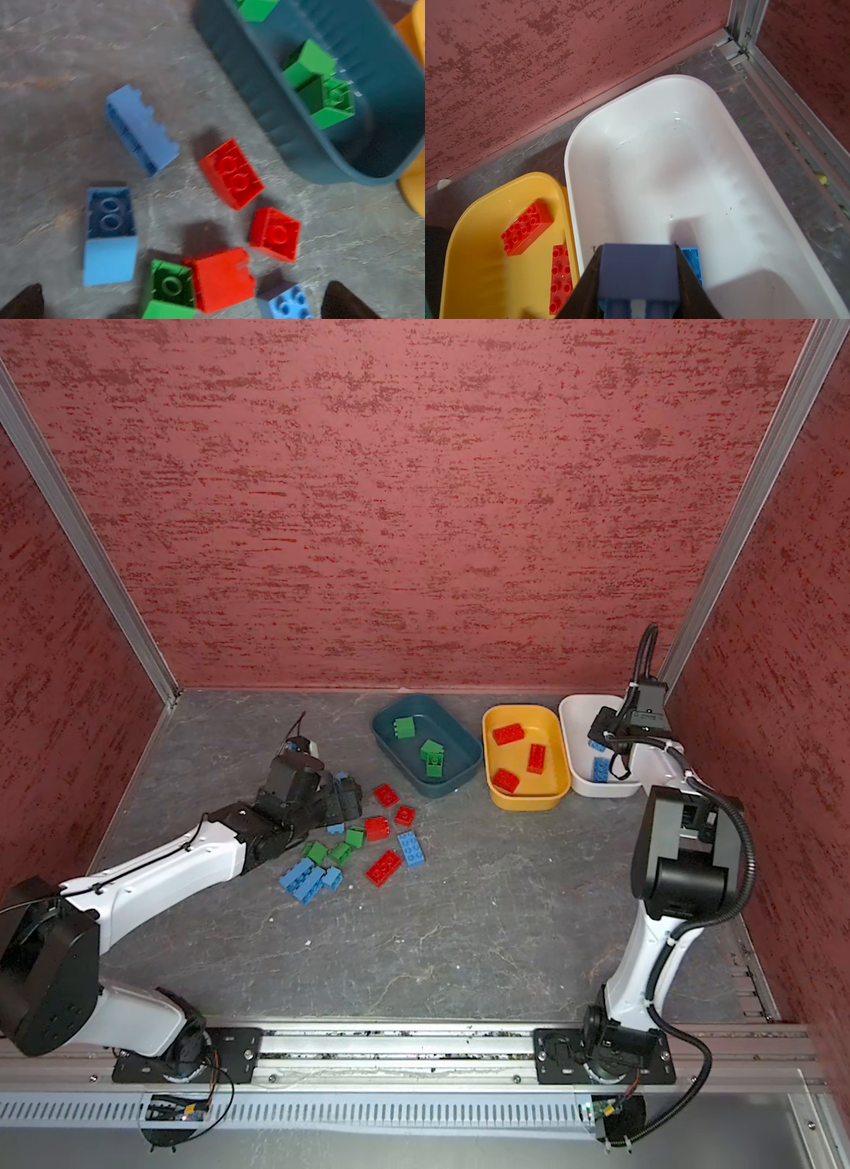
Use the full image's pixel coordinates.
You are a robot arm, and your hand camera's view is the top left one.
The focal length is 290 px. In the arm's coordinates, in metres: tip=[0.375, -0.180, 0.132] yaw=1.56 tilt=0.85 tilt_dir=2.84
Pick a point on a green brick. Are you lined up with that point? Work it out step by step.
Green brick: at (170, 299)
Spot straight below the gripper: (131, 274)
Gap right in the image ≈ 0.026 m
Gap up in the image ≈ -0.016 m
Image right, in the arm's axes = (cos(yaw), sin(yaw)) = (cos(1.56), sin(1.56)) = (0.011, 1.000)
Image up, in the arm's axes = (-sin(yaw), cos(yaw)) = (-1.000, 0.011)
Move = gap right × image right + gap up × image up = 0.026 × (0.011, 1.000) + (-0.016) × (-1.000, 0.011) = (0.016, 0.026) m
New position = tip + move = (0.375, -0.180) + (0.016, 0.026) = (0.391, -0.154) m
Distance to move = √(0.016² + 0.026²) = 0.031 m
Lined up (within 0.02 m)? 0.031 ≥ 0.02, so no
